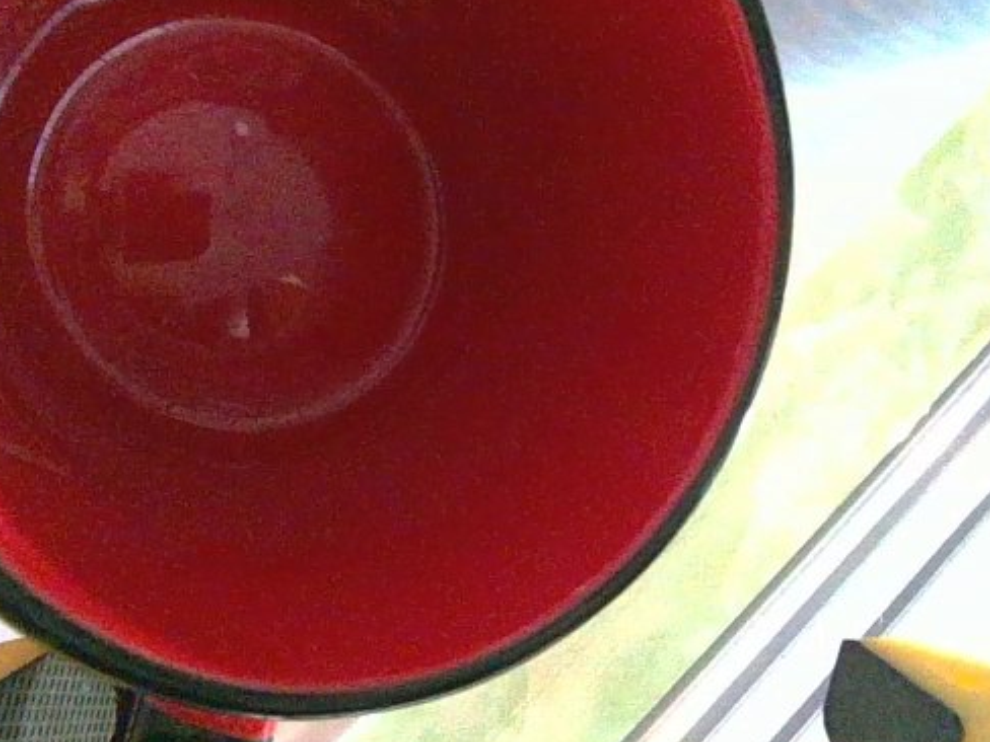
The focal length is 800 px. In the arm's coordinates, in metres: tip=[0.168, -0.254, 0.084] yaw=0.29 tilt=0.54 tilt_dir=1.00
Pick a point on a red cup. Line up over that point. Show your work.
Red cup: at (301, 256)
Spot straight below the gripper: (316, 463)
Error right in the picture ≈ -0.005 m
Error up in the picture ≈ 0.042 m
Picture right, in the arm's axes = (cos(yaw), sin(yaw)) = (cos(0.29), sin(0.29)) = (0.958, 0.286)
Picture up, in the arm's axes = (-sin(yaw), cos(yaw)) = (-0.286, 0.958)
Move = error right × picture right + error up × picture up = -0.005 × (0.958, 0.286) + 0.042 × (-0.286, 0.958) = (-0.017, 0.039) m
New position = tip + move = (0.168, -0.254) + (-0.017, 0.039) = (0.151, -0.215) m
Length of the move = √((-0.017)² + 0.039²) = 0.043 m
Lined up before the move (within 0.02 m)? 0.043 ≥ 0.02, so no
